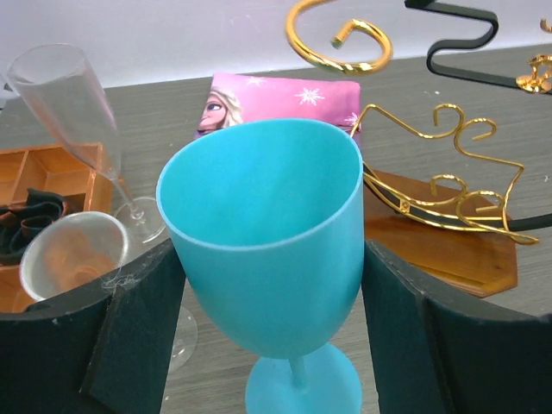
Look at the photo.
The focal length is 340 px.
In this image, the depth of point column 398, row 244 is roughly 37.5 centimetres.
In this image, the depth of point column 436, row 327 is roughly 7.8 centimetres.
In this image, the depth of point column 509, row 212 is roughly 41.8 centimetres.
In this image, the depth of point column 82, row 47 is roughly 53.3 centimetres.
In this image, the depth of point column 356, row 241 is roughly 11.1 centimetres.
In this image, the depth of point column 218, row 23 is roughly 54.0 centimetres.
